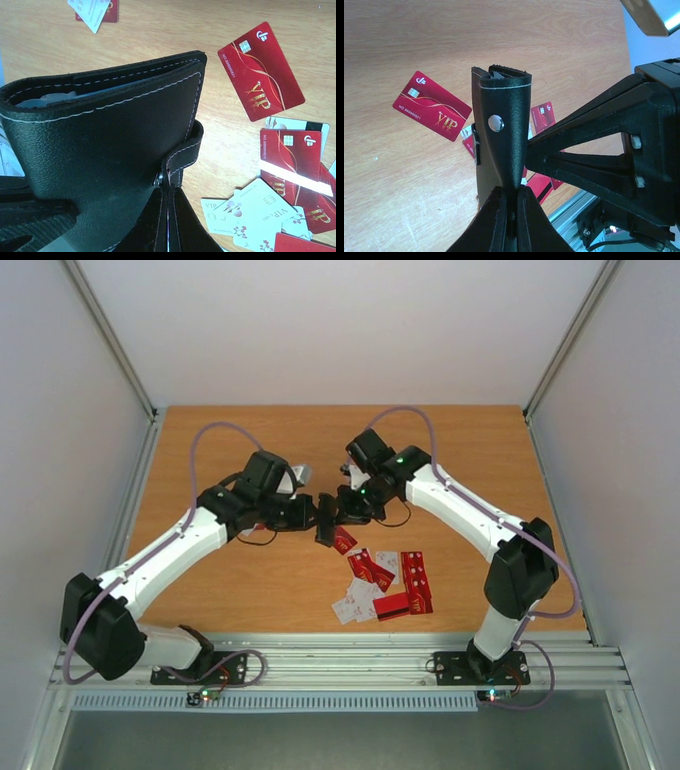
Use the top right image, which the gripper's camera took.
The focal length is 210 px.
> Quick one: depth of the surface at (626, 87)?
About 0.106 m.
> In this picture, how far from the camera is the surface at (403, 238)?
It's 0.235 m away.
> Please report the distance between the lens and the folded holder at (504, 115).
Roughly 0.072 m from the viewpoint.
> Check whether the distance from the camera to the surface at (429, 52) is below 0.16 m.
no
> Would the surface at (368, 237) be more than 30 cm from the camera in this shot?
no
